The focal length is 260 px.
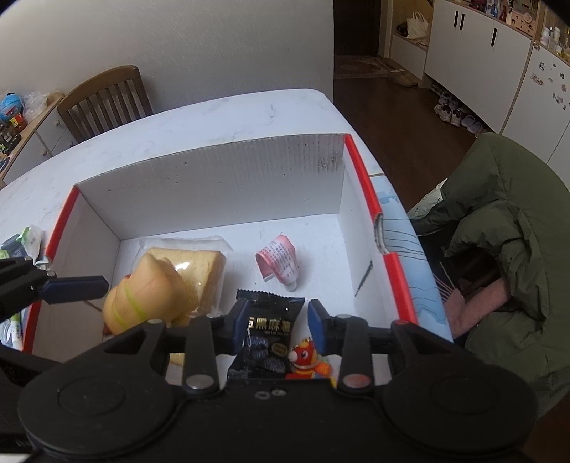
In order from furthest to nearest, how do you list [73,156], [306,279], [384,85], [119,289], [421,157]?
[384,85] > [421,157] > [73,156] > [306,279] > [119,289]

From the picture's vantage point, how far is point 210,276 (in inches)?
8.26

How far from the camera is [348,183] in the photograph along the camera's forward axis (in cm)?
22.2

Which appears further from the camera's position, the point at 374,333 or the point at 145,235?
the point at 145,235

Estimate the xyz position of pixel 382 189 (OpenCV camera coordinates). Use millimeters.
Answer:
(124, -65, 298)

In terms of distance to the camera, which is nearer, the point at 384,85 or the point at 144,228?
the point at 144,228

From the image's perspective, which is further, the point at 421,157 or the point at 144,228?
the point at 421,157

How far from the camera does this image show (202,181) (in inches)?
9.24

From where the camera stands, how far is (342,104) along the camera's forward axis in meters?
1.75

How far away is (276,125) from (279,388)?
40.2 centimetres

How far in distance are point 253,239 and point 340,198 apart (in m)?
0.10

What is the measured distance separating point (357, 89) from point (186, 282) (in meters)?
2.26

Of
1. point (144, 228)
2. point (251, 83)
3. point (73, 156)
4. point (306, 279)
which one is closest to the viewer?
point (306, 279)

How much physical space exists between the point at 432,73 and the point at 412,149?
1043 mm

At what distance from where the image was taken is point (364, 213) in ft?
0.57

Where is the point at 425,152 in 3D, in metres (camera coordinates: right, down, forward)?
(0.910, -0.566, 1.405)

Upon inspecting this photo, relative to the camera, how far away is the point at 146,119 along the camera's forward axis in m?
0.46

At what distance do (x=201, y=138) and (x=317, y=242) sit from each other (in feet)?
0.88

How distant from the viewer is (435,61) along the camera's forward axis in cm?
154.5

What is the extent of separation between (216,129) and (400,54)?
2.68m

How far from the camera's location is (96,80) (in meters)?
0.76

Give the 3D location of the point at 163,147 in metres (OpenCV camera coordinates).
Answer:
(-0.194, -0.161, 0.394)

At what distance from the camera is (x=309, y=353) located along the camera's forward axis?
0.20 m
